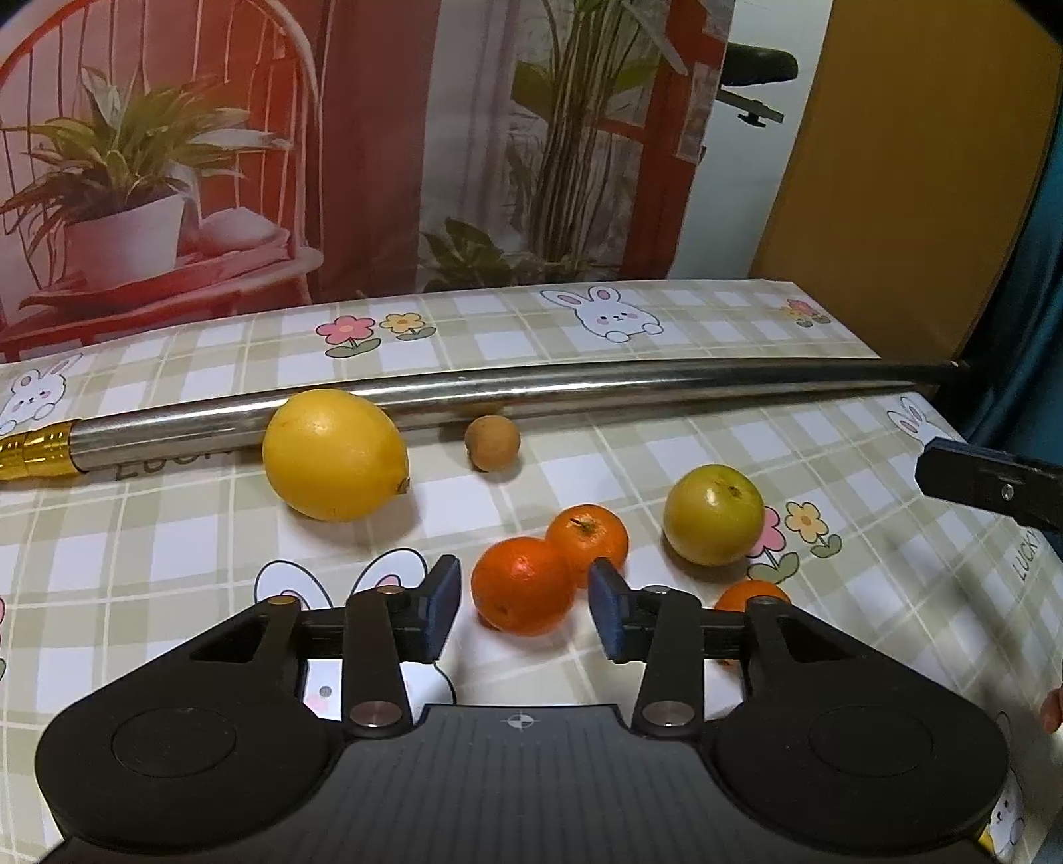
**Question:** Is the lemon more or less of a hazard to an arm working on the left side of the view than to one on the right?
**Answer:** more

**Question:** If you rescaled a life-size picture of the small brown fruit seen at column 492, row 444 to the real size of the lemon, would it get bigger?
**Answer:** yes

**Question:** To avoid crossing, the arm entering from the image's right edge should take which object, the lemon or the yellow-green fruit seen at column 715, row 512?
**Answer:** the yellow-green fruit

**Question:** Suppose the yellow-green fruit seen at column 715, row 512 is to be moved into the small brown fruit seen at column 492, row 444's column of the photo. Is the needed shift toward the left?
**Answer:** yes

